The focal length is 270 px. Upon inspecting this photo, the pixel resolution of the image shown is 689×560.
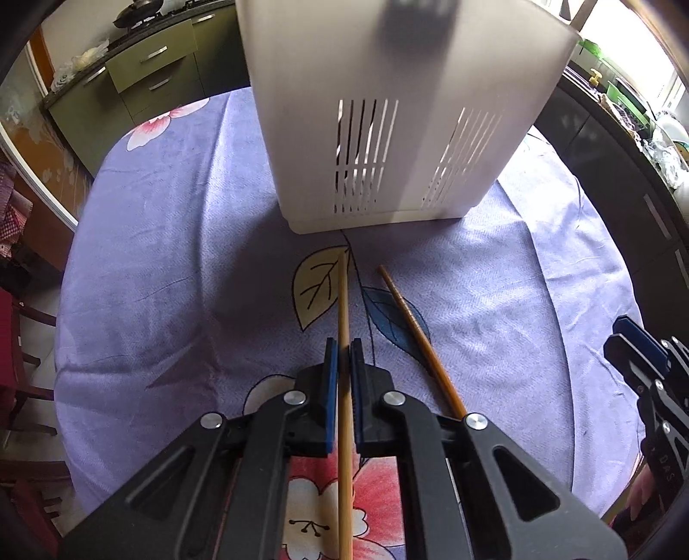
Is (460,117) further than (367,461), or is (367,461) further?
(367,461)

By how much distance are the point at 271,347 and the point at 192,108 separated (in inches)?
12.21

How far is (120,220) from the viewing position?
0.172m

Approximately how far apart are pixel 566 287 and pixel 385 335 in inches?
6.61

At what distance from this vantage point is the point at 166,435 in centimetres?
11.4

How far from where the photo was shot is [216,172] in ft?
0.621

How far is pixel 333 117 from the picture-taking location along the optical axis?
0.088 metres

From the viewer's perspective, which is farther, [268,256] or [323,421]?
[268,256]

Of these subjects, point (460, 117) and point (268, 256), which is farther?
point (268, 256)

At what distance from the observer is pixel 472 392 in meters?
0.134

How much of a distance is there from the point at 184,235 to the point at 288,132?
0.400 feet

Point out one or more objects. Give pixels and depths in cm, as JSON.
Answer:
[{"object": "darker chopstick", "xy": [414, 328], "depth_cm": 14.6}, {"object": "purple flowered tablecloth", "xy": [172, 259], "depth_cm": 15.9}, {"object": "white slotted utensil holder", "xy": [388, 129], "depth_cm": 9.8}, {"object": "light wooden chopstick", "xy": [343, 302], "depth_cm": 14.5}]

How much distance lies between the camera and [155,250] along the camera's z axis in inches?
6.36

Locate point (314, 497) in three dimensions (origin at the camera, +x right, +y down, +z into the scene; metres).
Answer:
(-0.015, 0.117, 0.109)

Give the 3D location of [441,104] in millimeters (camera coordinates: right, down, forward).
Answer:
(41, -73, 85)

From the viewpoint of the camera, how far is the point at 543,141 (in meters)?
0.254

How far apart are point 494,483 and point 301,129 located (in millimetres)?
131

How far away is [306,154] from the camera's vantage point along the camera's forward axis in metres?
0.105
